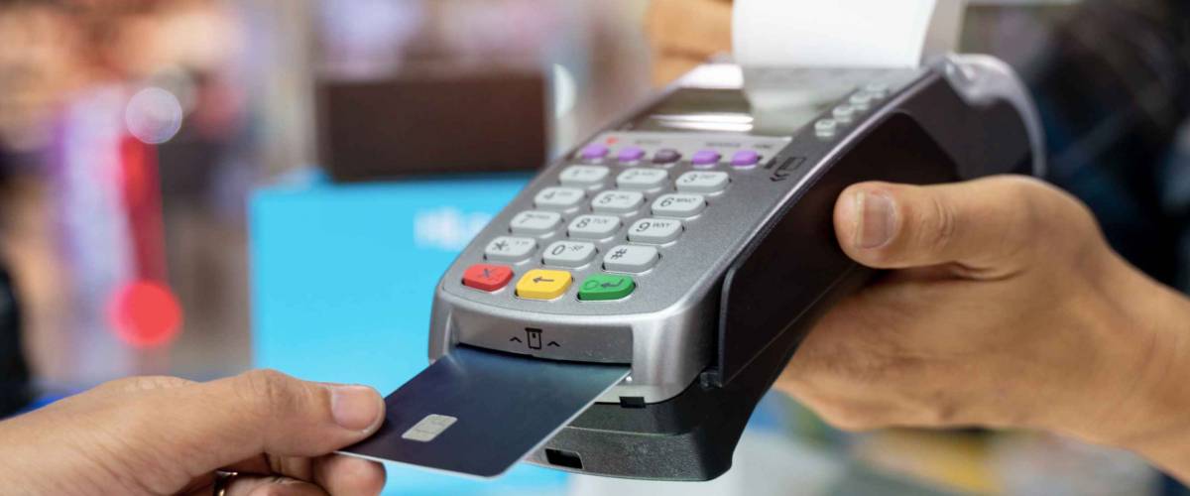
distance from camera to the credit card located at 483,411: 37.9 cm
